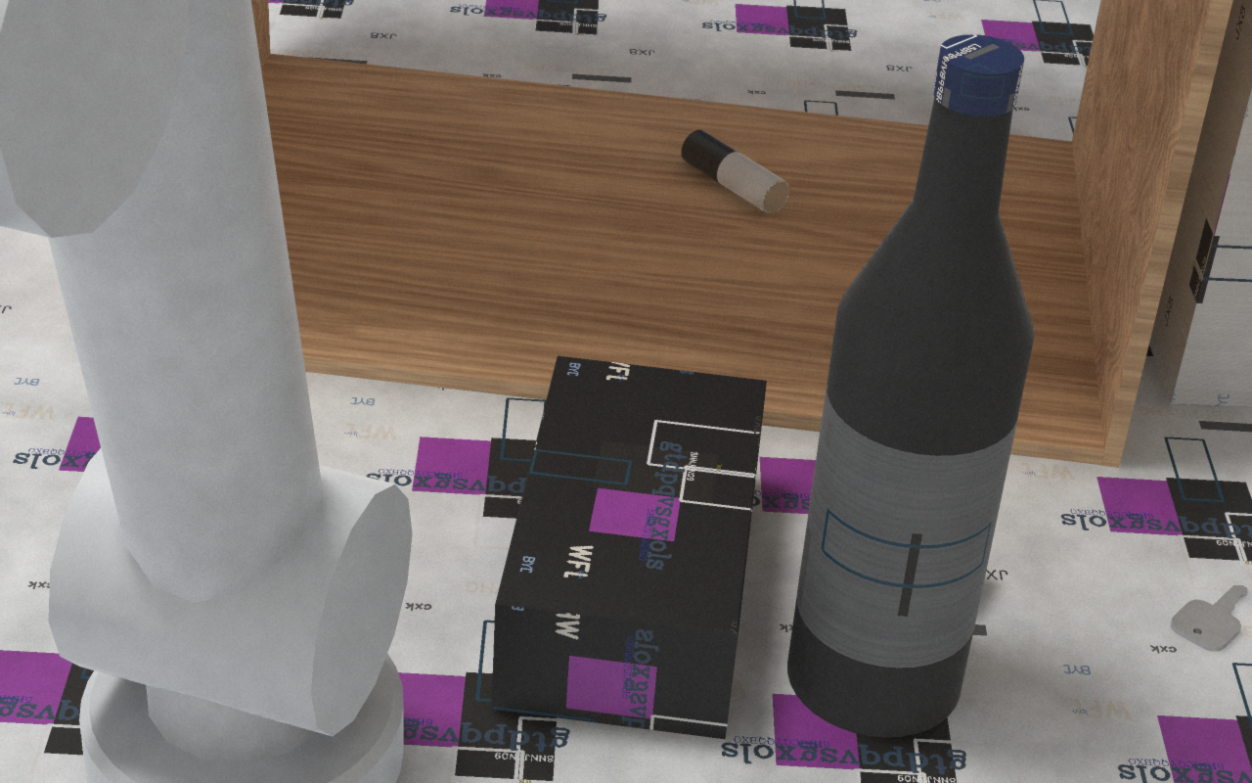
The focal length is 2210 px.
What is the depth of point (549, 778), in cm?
89.9
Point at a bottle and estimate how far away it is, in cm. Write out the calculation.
Location: (917, 426)
Endpoints: (830, 366), (1020, 404)
Size in the image = √((1020 − 830)² + (404 − 366)²) = 194 px
Real size ≈ 7.4 cm
Distance from the camera = focal length × real size ÷ size in the image = 2210 × 7.4 ÷ 194 = 84.3 cm
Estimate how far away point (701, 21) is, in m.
1.462
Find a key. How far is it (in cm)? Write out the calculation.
Location: (1210, 621)
Endpoints: (1201, 600), (1236, 635)
Size in the image = √((1236 − 1201)² + (635 − 600)²) = 49 px
Real size ≈ 2.3 cm
Distance from the camera = focal length × real size ÷ size in the image = 2210 × 2.3 ÷ 49 = 103.7 cm
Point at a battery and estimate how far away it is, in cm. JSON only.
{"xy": [735, 171], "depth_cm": 125.4}
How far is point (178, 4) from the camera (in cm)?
57.6
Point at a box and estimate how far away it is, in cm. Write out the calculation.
Location: (631, 549)
Endpoints: (513, 532), (745, 559)
Size in the image = √((745 − 513)² + (559 − 532)²) = 234 px
Real size ≈ 9.8 cm
Distance from the camera = focal length × real size ÷ size in the image = 2210 × 9.8 ÷ 234 = 92.6 cm
